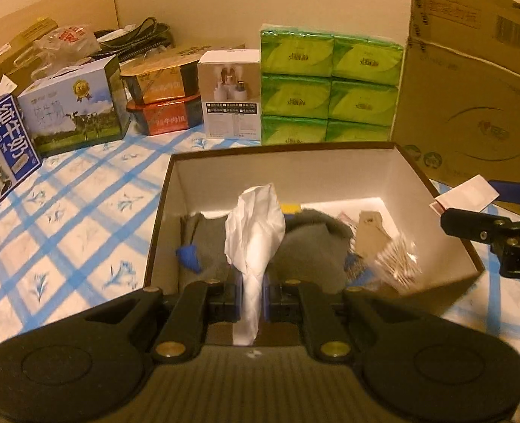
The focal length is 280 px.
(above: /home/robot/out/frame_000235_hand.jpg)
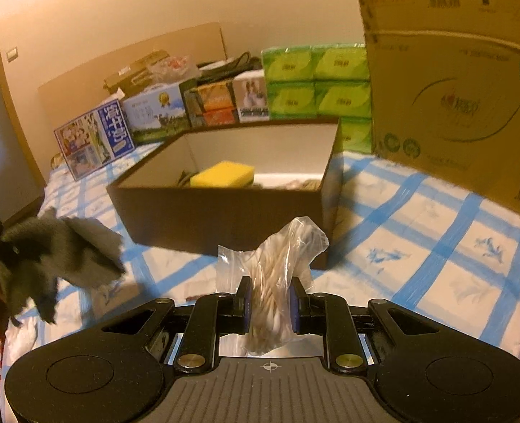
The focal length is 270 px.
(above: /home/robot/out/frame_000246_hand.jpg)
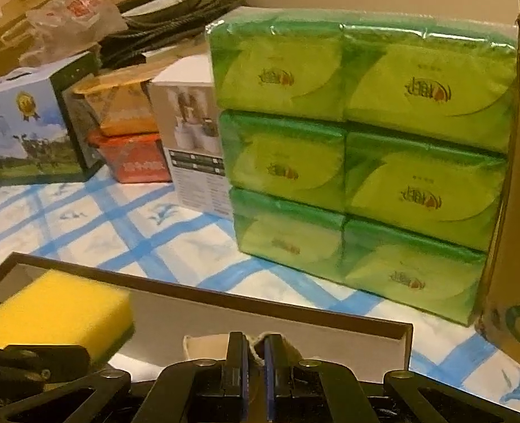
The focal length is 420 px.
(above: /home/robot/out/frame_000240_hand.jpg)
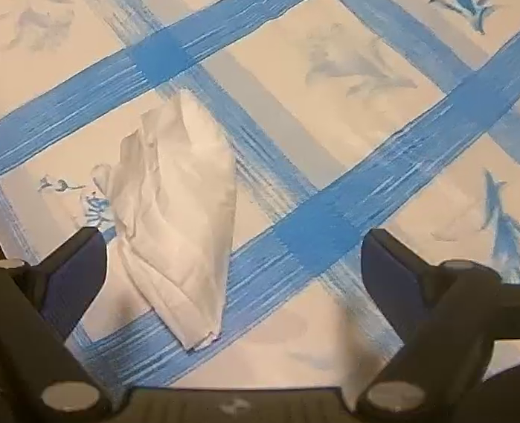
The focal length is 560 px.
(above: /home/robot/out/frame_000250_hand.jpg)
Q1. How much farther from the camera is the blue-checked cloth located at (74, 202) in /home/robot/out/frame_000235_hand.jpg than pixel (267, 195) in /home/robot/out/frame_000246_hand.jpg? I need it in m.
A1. 0.194 m

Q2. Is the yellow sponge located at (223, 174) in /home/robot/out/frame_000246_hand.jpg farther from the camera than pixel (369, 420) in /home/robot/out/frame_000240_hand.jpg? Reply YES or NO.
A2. YES

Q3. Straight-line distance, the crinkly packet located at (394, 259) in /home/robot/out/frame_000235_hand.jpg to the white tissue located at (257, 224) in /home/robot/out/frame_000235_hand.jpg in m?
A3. 0.272 m

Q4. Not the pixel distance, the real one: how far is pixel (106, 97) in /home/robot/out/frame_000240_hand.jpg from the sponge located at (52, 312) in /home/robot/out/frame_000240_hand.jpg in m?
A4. 0.427 m

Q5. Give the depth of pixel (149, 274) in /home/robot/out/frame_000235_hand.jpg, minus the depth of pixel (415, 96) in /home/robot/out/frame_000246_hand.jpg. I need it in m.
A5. -0.149 m

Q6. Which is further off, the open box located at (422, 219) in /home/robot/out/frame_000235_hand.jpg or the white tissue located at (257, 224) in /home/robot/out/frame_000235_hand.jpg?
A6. the open box

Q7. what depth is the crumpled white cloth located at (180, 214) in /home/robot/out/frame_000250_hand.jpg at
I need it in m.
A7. 0.206 m

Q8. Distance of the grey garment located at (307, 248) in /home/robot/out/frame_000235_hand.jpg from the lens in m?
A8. 0.285 m

